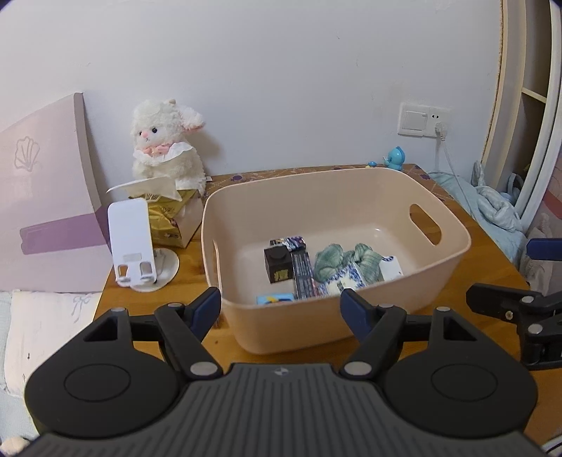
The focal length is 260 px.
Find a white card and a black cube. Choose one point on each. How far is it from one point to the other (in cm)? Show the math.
White card: at (392, 267), depth ≈ 32.2 cm
Black cube: at (278, 264), depth ≈ 33.7 cm
Difference in the image plane ≈ 14.9 cm
Depth difference = 33.7 - 32.2 = 1.5 cm
Straight-line distance = √(difference in the image plane² + depth difference²) = √(14.9² + 1.5²) = 15.0 cm
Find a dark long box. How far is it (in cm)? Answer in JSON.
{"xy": [302, 271], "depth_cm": 35.1}
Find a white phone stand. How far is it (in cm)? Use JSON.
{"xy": [132, 243], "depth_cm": 31.5}
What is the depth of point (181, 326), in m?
0.081
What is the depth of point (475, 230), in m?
0.434
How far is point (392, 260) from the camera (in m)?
0.331
